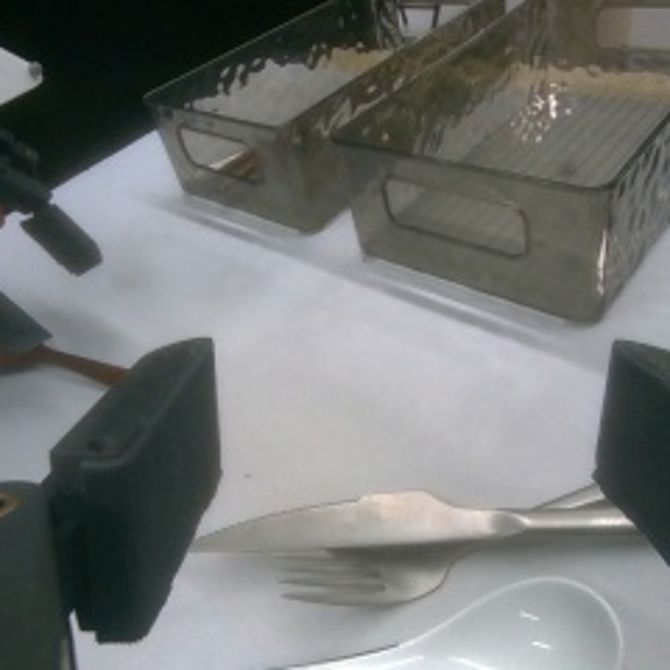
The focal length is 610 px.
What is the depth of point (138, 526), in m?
0.070
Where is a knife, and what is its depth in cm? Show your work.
Location: (386, 520)
Opposite edges: (410, 492), (413, 545)
Apparent size = √((413 − 410)² + (545 − 492)²) = 53 px
Actual size ≈ 1.9 cm
Distance = focal length × actual size ÷ apparent size = 610 × 1.9 ÷ 53 = 21.9 cm
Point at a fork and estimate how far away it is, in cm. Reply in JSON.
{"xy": [361, 579], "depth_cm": 22.0}
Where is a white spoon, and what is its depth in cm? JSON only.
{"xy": [540, 623], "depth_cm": 18.9}
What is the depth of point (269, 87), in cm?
51.6
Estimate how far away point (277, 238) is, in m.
0.408
